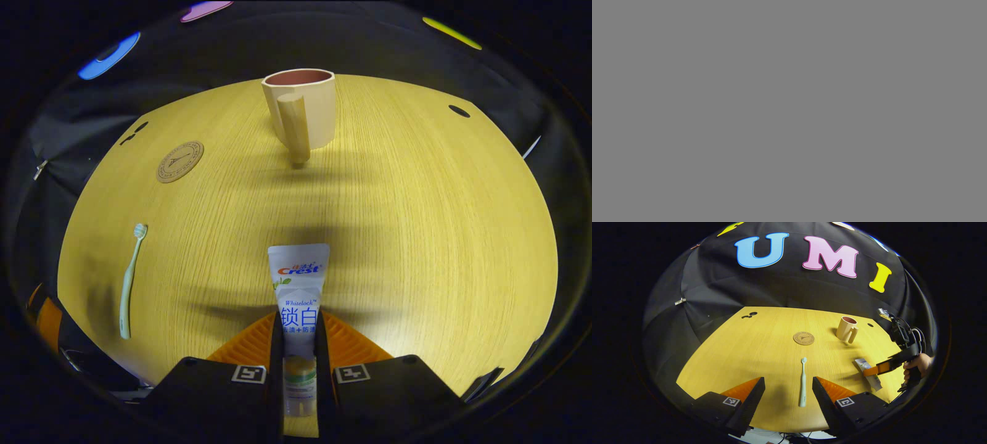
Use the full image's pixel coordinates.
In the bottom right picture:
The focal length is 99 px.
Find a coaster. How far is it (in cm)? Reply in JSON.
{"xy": [803, 338], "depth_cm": 40.5}
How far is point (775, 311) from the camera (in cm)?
62.5
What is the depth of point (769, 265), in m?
0.432
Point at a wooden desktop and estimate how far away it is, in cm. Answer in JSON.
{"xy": [740, 351], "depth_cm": 32.1}
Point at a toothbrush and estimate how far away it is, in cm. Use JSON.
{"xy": [803, 382], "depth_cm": 23.4}
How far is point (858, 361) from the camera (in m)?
0.273
